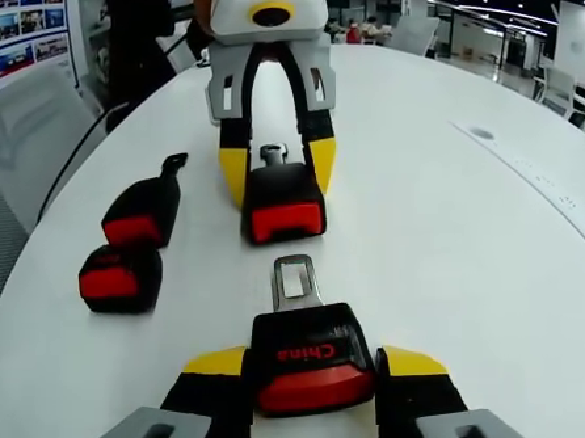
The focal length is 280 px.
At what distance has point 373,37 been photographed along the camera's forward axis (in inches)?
156.41

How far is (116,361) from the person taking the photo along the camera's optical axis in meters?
0.120

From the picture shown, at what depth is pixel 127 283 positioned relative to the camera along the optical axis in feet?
0.443

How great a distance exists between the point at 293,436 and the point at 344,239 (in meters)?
0.129

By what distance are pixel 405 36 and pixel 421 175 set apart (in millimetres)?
1586

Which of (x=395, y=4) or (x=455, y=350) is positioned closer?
(x=455, y=350)

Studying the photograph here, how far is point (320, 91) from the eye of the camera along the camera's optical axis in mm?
199

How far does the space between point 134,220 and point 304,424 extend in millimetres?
163

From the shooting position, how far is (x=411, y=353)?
9.4 centimetres

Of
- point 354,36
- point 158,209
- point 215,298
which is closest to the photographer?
point 215,298

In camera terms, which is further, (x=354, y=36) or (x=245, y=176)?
(x=354, y=36)

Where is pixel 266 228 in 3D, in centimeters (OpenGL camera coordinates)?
(-1.6, -0.6, -17.7)

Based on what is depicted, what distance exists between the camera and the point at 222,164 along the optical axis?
20.2 cm

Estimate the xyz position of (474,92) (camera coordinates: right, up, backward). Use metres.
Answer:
(0.454, 0.327, -0.540)

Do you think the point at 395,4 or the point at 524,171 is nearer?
the point at 524,171

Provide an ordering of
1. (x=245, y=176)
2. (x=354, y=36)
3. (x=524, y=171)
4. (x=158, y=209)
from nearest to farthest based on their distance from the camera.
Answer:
(x=158, y=209)
(x=245, y=176)
(x=524, y=171)
(x=354, y=36)

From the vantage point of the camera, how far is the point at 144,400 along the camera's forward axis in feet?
0.342

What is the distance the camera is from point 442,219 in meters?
0.197

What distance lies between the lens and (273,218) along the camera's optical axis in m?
0.175

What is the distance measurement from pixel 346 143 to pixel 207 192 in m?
0.165

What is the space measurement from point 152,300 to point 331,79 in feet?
0.655

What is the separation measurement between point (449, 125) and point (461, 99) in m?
0.206

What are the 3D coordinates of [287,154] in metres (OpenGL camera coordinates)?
(-0.005, 0.068, -0.287)
